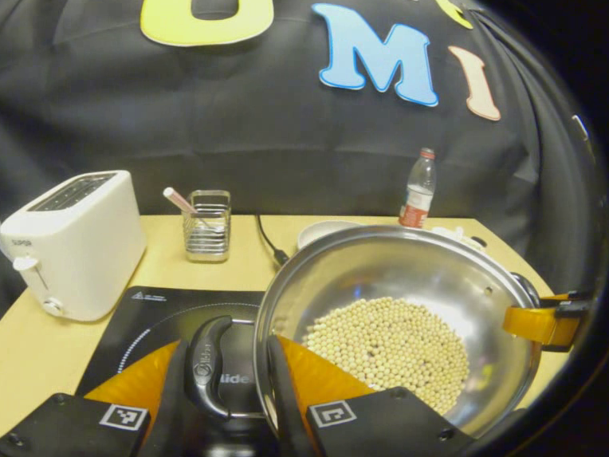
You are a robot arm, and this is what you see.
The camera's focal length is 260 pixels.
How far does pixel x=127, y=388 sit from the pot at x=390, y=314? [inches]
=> 9.9 inches
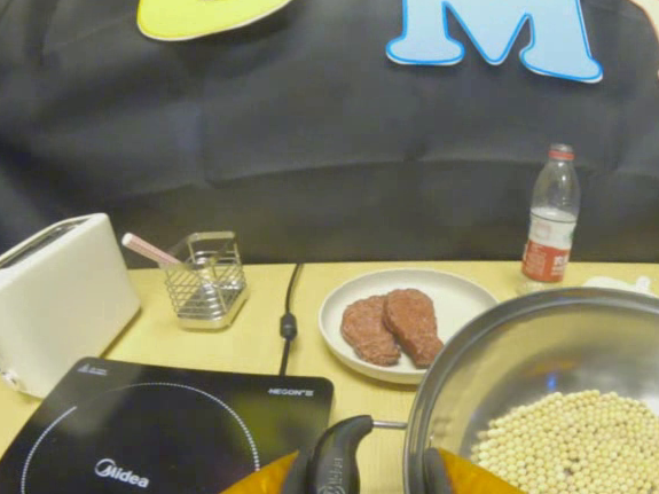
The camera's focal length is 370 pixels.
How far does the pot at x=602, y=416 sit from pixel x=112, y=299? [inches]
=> 22.5 inches
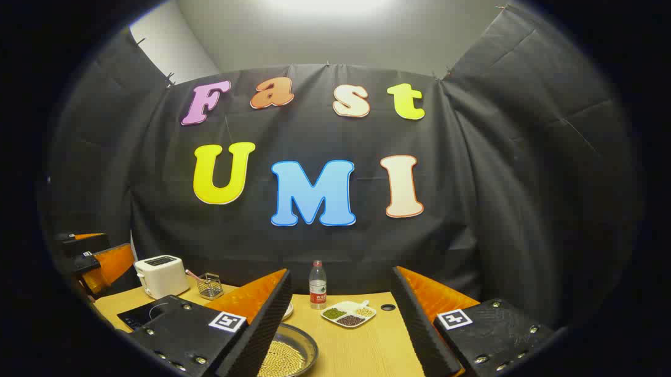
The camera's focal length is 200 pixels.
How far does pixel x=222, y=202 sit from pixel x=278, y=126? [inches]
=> 18.8 inches
